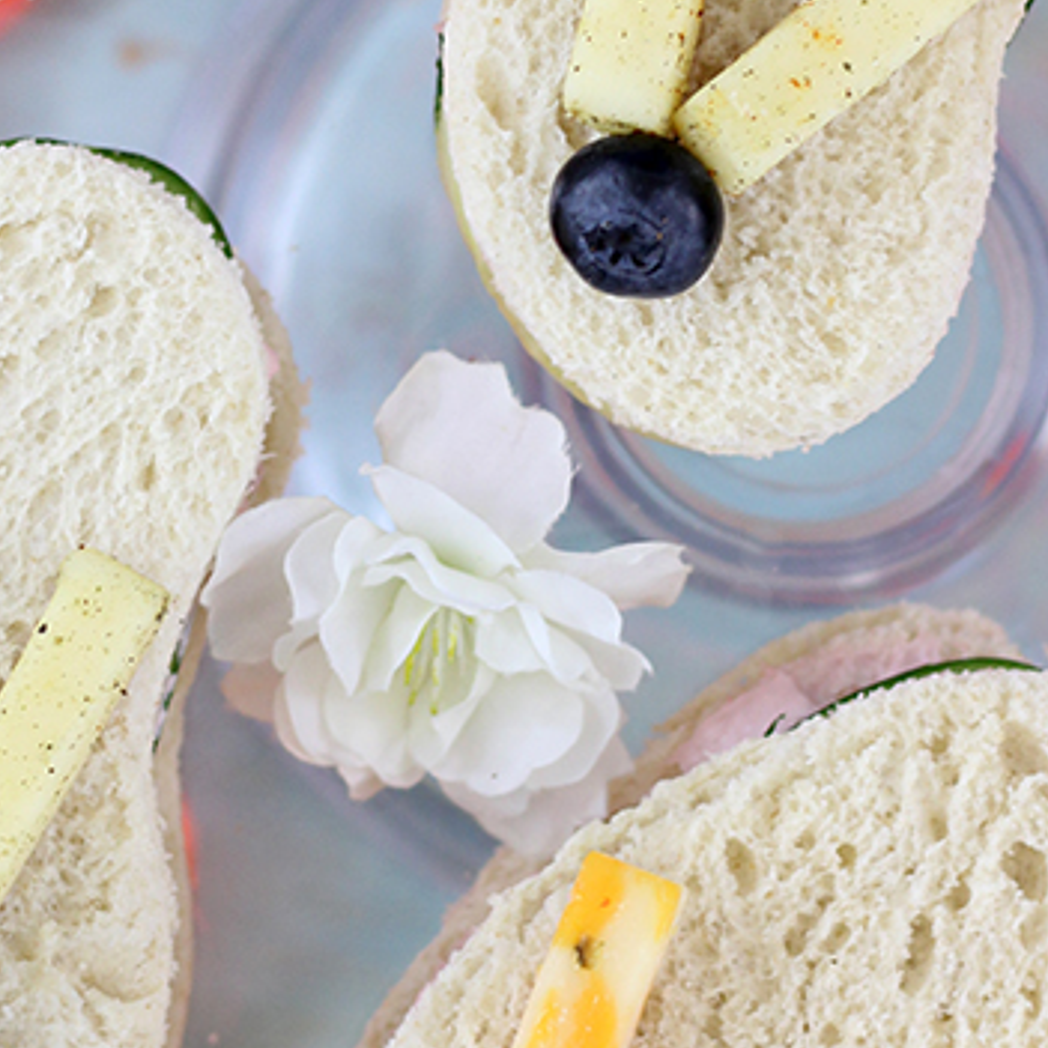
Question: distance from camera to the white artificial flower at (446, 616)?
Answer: 31.9 centimetres

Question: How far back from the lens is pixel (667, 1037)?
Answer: 31.8 centimetres

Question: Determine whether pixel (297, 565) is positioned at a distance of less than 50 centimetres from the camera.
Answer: Yes

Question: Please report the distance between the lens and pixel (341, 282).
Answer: 36.3 centimetres

